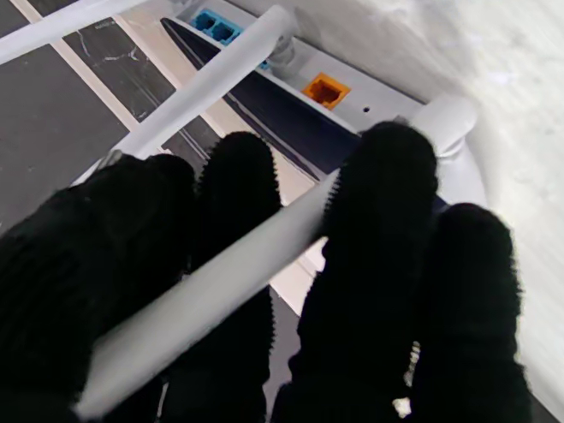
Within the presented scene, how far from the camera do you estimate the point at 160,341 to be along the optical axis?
78 millimetres

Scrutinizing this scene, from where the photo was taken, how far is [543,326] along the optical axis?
0.279 m

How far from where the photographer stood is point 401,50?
6.37 inches

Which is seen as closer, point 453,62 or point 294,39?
point 453,62

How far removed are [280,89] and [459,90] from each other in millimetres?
66

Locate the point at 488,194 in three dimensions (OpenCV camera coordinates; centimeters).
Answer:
(7.6, -0.6, 20.0)

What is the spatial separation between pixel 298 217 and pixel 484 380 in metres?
0.053

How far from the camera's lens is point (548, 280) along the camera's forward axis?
0.225 meters

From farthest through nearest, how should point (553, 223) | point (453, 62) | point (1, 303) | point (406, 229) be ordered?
point (553, 223) → point (453, 62) → point (406, 229) → point (1, 303)

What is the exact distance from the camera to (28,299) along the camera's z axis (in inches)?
2.20

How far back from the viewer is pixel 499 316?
109 mm

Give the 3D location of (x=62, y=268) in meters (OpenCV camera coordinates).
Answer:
(-0.031, 0.008, 0.062)

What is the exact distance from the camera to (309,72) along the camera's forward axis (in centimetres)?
19.8

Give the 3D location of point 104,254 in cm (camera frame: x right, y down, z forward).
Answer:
(-2.8, 0.7, 7.0)

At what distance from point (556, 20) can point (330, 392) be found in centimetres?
9.1

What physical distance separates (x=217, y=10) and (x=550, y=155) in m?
0.154

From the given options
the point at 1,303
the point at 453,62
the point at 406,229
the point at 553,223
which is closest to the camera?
the point at 1,303

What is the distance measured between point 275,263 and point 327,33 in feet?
0.388

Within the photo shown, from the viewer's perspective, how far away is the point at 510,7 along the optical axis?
0.118 m

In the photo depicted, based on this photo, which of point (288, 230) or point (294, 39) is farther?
point (294, 39)

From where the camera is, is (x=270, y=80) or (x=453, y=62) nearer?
(x=453, y=62)

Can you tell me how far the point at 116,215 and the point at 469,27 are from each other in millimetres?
104

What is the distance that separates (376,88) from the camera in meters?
0.184
